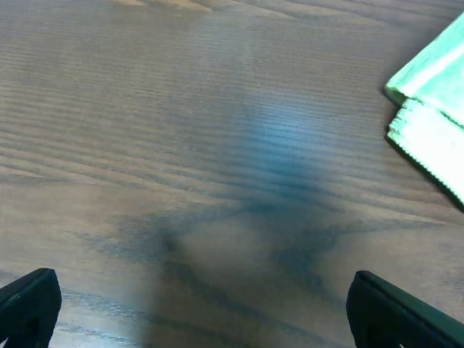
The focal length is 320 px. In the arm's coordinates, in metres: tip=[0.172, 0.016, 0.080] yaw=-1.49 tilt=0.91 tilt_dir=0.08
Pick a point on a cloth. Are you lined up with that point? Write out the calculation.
Cloth: pixel (448, 87)
Where the gripper would land if it went straight down: (198, 304)
Error right in the picture: about 0.183 m
Error up in the picture: about 0.149 m
Picture right, in the arm's axes = (cos(yaw), sin(yaw)) = (cos(-1.49), sin(-1.49)) = (0.081, -0.997)
Picture up, in the arm's axes = (-sin(yaw), cos(yaw)) = (0.997, 0.081)
Move = error right * picture right + error up * picture up = 0.183 * (0.081, -0.997) + 0.149 * (0.997, 0.081) = (0.163, -0.170) m
New position = tip + move = (0.172, 0.016) + (0.163, -0.170) = (0.335, -0.154) m
Distance to move = sqrt(0.163^2 + (-0.170)^2) = 0.236 m
Lined up (within 0.02 m)? 0.236 >= 0.02, so no
